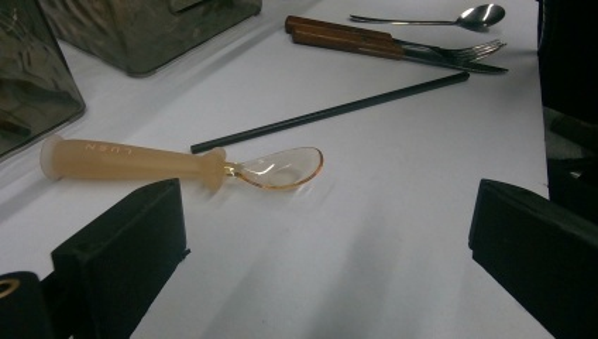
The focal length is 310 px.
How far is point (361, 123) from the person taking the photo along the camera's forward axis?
0.664 ft

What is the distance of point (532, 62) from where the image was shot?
304 millimetres

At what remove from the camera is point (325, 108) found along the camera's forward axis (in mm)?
208

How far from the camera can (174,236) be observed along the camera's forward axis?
7.8cm

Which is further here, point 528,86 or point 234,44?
point 528,86

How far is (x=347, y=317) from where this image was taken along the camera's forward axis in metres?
0.12

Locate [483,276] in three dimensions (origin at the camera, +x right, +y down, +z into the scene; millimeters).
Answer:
(87, 50, 142)

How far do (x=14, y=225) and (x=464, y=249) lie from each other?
0.20m

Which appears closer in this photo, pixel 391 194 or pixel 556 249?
pixel 556 249

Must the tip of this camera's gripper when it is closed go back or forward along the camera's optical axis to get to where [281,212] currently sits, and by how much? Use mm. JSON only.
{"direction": "forward", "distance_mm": 37}

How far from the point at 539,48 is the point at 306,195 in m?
0.34

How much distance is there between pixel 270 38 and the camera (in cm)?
25.9

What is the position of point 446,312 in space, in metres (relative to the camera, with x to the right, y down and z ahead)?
(0.063, 0.061, 0.128)

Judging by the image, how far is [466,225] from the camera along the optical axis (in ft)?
0.53

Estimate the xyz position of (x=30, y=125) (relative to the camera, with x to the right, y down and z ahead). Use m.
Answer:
(-0.132, -0.022, 0.150)

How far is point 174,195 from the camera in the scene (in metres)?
0.08

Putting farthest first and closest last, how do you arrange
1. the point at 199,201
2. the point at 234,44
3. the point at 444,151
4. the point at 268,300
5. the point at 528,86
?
the point at 528,86
the point at 234,44
the point at 444,151
the point at 199,201
the point at 268,300

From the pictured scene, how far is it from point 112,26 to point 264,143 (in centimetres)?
11.2

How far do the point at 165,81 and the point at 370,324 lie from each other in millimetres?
187

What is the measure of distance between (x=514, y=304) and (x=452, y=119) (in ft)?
0.43

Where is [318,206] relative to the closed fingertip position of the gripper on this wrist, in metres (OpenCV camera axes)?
(0.000, 0.013, 0.042)

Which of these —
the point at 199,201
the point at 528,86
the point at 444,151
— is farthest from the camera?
the point at 528,86

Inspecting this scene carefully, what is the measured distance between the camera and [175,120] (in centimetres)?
18.0

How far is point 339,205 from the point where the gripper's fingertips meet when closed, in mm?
47

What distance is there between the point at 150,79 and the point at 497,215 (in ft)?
0.68

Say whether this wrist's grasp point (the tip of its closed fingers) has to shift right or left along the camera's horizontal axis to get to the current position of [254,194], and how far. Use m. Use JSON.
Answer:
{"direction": "left", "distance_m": 0.032}

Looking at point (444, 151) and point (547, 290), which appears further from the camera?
point (444, 151)
